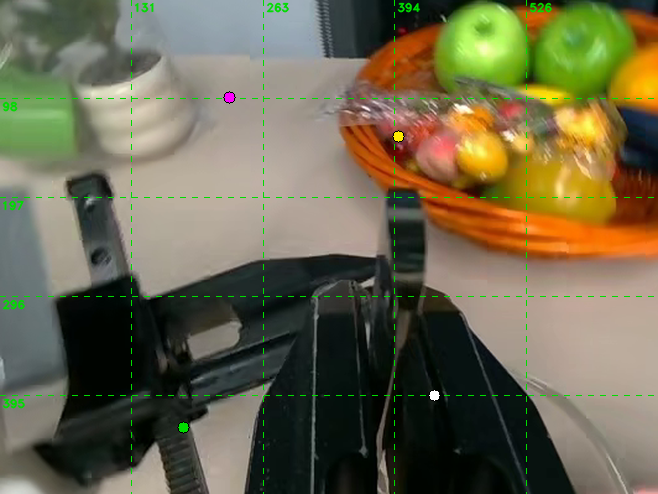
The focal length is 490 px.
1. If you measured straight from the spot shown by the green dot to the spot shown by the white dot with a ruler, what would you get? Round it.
~9 centimetres
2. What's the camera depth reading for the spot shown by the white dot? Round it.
6 centimetres from the camera.
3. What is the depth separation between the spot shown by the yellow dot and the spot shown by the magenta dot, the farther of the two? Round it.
by 19 centimetres
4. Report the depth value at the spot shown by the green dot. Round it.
It's roughly 13 centimetres from the lens.
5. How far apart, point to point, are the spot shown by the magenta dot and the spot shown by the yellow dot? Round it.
Straight line: 26 centimetres.
